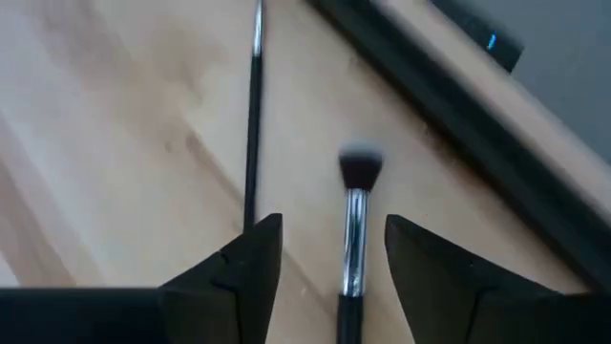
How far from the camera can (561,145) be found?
0.15 m

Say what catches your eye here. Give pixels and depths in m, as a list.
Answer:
- brush (355, 225): 0.160 m

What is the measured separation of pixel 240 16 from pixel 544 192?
188 millimetres

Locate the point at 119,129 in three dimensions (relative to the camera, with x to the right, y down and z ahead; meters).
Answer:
(-0.114, -0.027, 0.189)

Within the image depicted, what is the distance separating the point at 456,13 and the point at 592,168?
11.3cm

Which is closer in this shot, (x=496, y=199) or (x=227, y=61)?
(x=496, y=199)

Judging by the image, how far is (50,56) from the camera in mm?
205

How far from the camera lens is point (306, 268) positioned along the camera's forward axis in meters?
0.16

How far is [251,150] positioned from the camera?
0.17m

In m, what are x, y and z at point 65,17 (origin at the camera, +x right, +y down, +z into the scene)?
(-0.163, -0.106, 0.209)

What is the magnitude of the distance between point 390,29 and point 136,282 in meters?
0.20

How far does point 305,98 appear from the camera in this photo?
6.90 inches

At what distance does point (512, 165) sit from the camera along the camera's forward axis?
0.14m

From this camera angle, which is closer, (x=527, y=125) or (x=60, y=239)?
(x=527, y=125)

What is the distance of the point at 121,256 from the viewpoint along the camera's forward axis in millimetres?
176

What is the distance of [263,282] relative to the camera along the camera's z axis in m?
0.08

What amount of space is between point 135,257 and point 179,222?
0.03 meters
